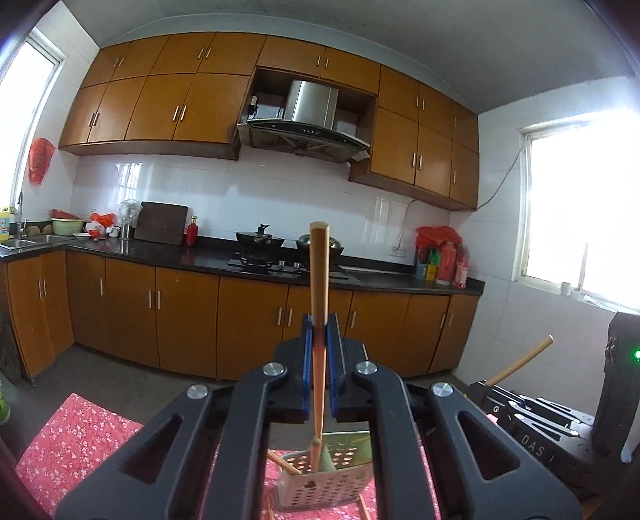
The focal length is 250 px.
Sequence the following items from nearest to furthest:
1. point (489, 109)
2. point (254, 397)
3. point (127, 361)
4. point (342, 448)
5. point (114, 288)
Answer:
point (254, 397) < point (342, 448) < point (114, 288) < point (127, 361) < point (489, 109)

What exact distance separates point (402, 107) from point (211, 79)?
139.0 centimetres

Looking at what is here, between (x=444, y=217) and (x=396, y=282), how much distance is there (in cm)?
104.5

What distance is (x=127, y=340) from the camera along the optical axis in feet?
3.666

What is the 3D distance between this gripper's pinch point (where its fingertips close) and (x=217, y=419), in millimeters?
78

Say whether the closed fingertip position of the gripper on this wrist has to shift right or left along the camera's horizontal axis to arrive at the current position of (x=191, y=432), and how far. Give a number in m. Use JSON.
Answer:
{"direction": "left", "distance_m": 0.035}

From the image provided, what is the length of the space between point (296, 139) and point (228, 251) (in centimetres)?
88.5

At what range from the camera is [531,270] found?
53.18 inches

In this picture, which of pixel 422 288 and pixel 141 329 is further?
pixel 422 288

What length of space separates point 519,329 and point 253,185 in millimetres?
2229

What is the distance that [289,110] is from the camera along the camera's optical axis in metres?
1.416

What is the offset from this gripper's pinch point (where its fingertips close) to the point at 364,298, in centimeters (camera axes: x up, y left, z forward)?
(-18.7, -26.7, 130.2)

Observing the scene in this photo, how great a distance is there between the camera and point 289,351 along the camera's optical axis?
9.3 centimetres

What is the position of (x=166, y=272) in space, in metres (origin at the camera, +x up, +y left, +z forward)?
(-0.059, 0.818, 1.136)

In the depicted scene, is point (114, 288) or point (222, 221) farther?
point (222, 221)

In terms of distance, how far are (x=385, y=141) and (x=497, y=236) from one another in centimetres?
116.1

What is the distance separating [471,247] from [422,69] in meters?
1.666

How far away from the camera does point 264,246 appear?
142.0cm

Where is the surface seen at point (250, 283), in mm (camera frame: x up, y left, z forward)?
(-117, 364, 1261)

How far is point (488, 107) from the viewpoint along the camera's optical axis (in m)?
1.601

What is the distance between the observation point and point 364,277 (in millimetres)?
1653

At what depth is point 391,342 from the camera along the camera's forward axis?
1.535m

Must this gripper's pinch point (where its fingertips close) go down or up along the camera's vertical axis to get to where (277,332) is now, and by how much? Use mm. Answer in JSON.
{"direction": "down", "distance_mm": 369}

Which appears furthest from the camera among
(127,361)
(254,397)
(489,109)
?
(489,109)

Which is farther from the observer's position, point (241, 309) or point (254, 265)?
point (254, 265)

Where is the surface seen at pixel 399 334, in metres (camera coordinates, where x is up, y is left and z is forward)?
(-0.492, -0.540, 1.539)

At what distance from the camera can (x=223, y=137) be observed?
4.212 feet
